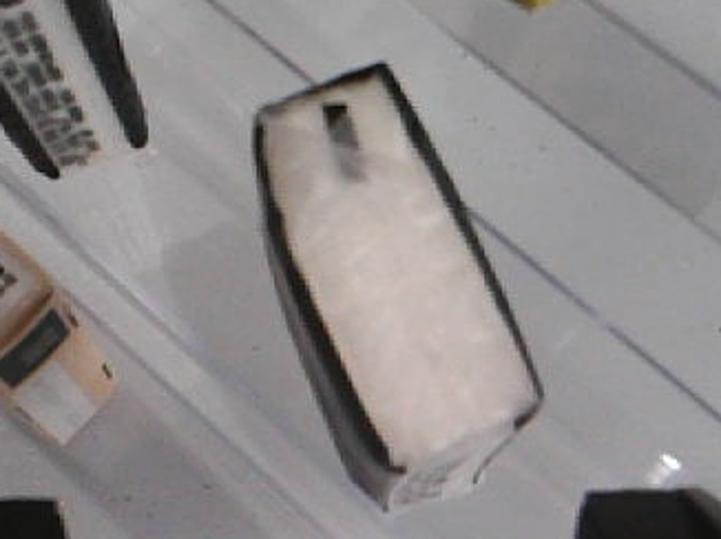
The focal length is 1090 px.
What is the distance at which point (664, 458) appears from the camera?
29.2 centimetres

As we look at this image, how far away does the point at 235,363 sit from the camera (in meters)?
0.291

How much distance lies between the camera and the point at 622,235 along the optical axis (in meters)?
0.310

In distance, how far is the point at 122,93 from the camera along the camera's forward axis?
204 millimetres

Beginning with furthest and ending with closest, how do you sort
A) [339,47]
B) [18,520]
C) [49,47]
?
1. [339,47]
2. [49,47]
3. [18,520]

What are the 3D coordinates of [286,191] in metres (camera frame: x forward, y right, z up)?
(0.145, -0.010, 0.010)

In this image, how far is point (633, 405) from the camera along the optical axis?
296mm

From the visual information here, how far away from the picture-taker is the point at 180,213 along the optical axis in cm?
30.2

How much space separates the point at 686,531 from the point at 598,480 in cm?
18.6

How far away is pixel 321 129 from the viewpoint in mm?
148

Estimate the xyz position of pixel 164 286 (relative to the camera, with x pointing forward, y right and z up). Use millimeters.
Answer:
(295, -54, -5)

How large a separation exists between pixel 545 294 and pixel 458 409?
0.168 m

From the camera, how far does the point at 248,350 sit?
0.292 m

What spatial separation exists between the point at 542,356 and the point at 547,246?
0.032 metres

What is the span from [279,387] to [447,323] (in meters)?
0.153

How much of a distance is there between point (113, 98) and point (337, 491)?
126mm

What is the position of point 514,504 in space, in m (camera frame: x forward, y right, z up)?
(0.285, 0.040, -0.061)

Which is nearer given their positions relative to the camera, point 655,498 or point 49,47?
point 655,498

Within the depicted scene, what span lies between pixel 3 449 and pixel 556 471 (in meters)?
0.144

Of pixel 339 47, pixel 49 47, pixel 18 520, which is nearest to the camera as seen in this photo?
pixel 18 520

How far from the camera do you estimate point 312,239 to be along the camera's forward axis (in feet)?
0.469

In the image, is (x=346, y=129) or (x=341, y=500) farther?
(x=341, y=500)

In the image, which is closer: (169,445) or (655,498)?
(655,498)
